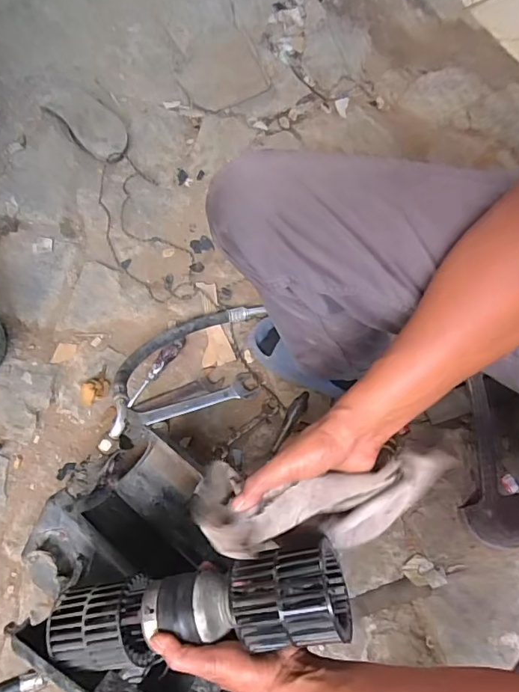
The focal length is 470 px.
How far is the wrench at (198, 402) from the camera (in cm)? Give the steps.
Opposite edges: (127, 419), (254, 378)
True span across the line of sight ≈ 24.4 cm
Apparent span = √((254 - 127)² + (419 - 378)²) = 133 px
Depth = focal length · true span / apparent span = 470 · 24.4 / 133 = 86.2 cm
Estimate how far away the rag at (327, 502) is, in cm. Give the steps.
Opposite edges: (198, 483), (454, 466)
True span across the line of sight ≈ 24.8 cm
Apparent span = √((454 - 198)² + (483 - 466)²) = 257 px
Depth = focal length · true span / apparent span = 470 · 24.8 / 257 = 45.4 cm
